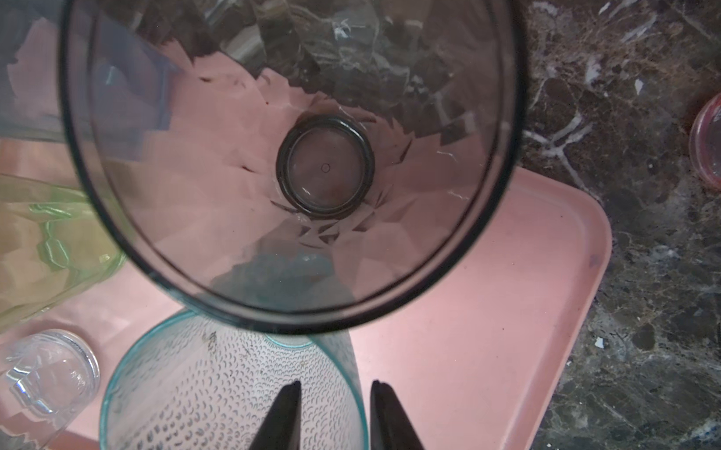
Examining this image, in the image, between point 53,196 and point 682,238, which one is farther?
point 682,238

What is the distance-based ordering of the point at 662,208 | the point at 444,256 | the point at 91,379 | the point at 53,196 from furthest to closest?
the point at 662,208
the point at 91,379
the point at 53,196
the point at 444,256

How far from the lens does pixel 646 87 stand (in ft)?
0.67

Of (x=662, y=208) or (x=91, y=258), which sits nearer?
(x=91, y=258)

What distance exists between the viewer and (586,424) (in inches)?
8.74

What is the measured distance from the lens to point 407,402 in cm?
20.7

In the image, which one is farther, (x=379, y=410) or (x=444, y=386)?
(x=444, y=386)

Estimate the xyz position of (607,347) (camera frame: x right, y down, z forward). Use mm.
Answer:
(168, 79, 218)

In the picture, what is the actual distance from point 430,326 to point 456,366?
3.3 cm

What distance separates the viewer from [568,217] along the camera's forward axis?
20.3cm

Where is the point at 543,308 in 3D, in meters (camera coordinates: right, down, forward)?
(0.120, 0.052, 0.208)

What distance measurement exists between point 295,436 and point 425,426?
0.17 m

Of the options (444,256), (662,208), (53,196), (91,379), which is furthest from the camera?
(662,208)

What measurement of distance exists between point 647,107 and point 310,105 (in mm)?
211

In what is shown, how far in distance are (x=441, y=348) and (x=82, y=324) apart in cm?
24.7

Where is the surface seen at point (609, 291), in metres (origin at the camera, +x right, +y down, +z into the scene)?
(0.166, 0.042, 0.215)

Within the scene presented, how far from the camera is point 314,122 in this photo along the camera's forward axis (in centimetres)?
18.3

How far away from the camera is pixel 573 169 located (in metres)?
0.21

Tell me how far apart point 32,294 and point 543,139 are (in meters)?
0.29

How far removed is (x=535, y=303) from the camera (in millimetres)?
207

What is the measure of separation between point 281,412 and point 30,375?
0.732 ft

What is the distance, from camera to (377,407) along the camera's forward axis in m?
0.08

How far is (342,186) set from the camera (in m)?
0.19
